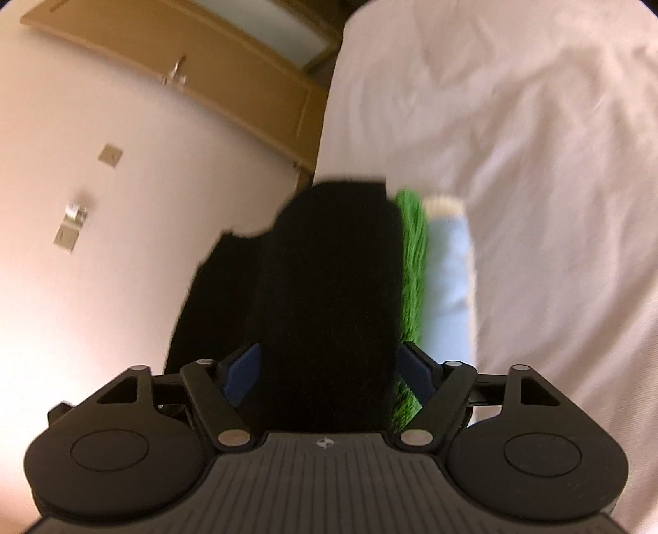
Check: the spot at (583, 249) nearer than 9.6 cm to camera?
No
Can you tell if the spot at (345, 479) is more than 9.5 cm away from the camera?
No
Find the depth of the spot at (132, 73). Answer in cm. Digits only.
83.9
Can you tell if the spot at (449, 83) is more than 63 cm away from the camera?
No
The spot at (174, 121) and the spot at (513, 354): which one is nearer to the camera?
spot at (513, 354)
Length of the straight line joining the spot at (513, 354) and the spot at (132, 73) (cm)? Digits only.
146.9
